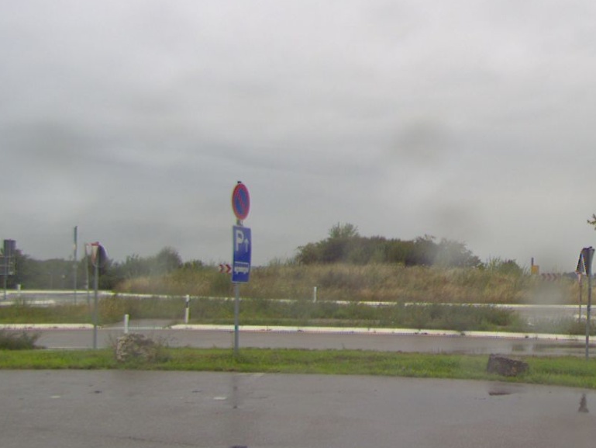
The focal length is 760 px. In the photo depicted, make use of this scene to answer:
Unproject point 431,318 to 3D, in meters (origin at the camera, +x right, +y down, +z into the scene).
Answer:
(5.20, 3.53, 29.20)

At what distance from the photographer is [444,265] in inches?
2143

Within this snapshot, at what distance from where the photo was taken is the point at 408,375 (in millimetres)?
11166

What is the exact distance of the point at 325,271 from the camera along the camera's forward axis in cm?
4942

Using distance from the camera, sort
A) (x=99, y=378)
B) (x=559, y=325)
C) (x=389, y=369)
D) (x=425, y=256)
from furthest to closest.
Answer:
1. (x=425, y=256)
2. (x=559, y=325)
3. (x=389, y=369)
4. (x=99, y=378)

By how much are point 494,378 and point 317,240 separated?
182 ft

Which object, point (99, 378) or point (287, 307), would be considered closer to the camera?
point (99, 378)

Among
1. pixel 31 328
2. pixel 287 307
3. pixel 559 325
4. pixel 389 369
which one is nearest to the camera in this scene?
pixel 389 369

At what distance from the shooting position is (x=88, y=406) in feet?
27.1

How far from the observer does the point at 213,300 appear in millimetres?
35997

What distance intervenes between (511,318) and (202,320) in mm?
12173

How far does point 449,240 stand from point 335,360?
54.4m

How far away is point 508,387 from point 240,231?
5.04 meters

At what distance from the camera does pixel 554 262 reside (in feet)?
162

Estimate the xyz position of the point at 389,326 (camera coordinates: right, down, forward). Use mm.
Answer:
(3513, 3787, 29058)

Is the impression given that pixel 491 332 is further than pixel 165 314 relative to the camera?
No

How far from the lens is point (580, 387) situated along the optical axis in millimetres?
10295

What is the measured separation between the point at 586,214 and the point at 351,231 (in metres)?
49.9

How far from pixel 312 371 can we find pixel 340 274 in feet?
125

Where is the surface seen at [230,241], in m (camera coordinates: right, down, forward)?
(-1.04, 0.28, 12.78)

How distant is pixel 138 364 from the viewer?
11.7m

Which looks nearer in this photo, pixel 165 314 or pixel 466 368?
pixel 466 368

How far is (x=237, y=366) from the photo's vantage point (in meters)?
11.5
